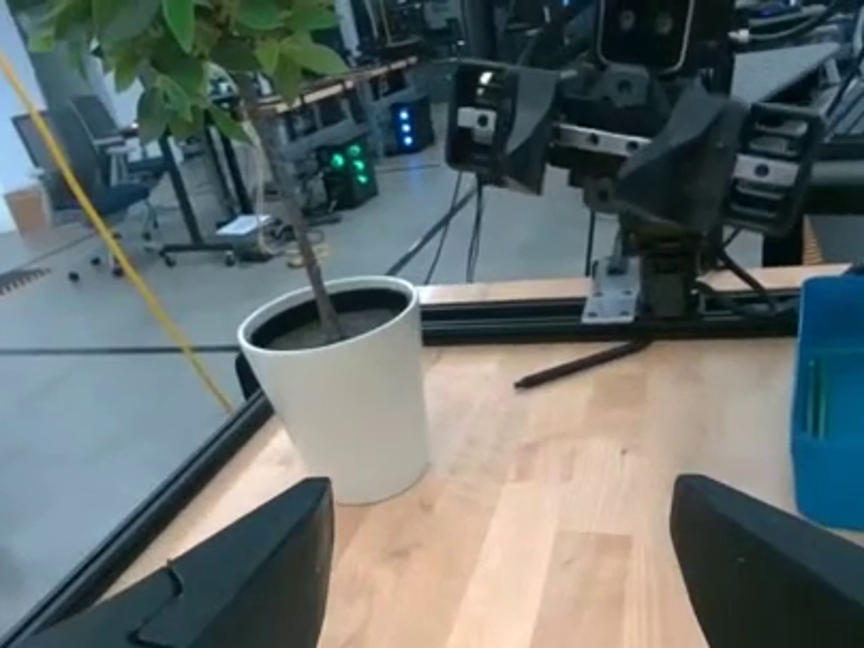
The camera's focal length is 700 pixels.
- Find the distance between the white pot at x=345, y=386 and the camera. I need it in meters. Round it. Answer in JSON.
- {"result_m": 0.46}
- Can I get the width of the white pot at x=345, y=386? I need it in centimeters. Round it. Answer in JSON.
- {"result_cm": 11}
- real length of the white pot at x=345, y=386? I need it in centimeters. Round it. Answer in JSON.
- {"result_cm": 17}
